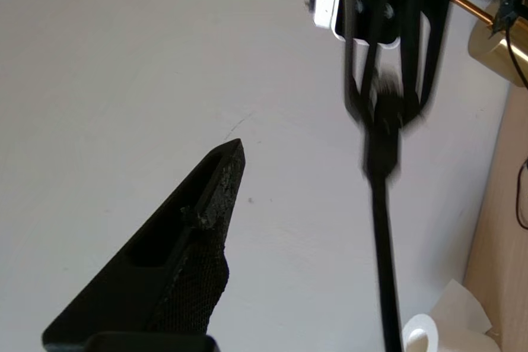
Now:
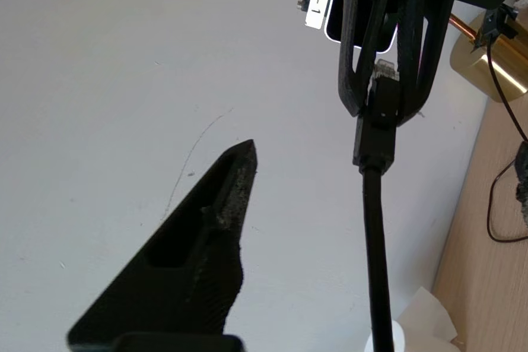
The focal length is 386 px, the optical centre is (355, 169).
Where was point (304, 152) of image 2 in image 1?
[325, 151]
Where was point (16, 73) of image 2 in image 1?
[48, 94]
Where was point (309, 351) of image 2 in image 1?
[343, 348]
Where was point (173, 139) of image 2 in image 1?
[197, 146]
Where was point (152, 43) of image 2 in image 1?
[172, 55]
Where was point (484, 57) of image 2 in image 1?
[503, 42]
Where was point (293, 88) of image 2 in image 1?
[311, 88]
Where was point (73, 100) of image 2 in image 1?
[102, 116]
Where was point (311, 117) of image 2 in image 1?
[331, 115]
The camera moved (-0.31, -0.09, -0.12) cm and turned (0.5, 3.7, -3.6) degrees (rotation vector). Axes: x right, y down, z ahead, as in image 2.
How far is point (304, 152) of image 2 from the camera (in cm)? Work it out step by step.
Same point in image 1: (325, 151)
Lens distortion: small
Corrected for the turn = (325, 151) rotated by (-0.5, -3.7, 3.6) degrees = (301, 152)
Disparity in x = 301 - 304 = -3 px, too small to triangulate
Estimated depth ≈ 54.1 cm
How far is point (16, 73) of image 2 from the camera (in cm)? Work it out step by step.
Same point in image 1: (48, 94)
Lens distortion: too large to triangulate
Estimated depth ≈ 41.2 cm
